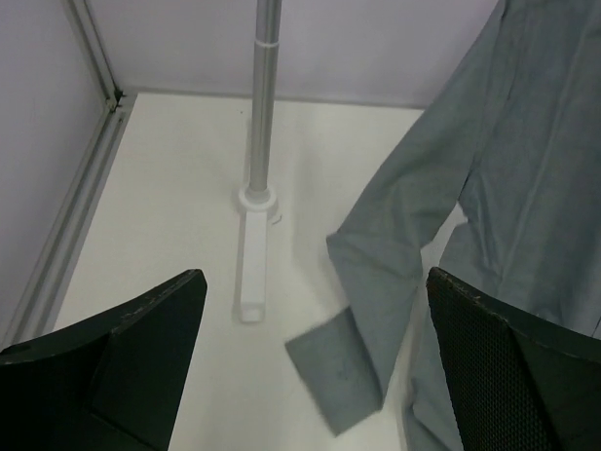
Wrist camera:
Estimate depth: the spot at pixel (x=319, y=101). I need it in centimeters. about 75.0 cm
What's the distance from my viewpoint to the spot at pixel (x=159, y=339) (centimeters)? about 10.8 cm
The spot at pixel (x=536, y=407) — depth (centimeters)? about 7.3 cm
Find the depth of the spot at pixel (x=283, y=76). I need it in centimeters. about 71.5 cm
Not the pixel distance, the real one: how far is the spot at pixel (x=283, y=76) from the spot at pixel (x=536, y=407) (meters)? about 0.720 m
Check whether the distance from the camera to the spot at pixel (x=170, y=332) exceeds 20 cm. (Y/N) N
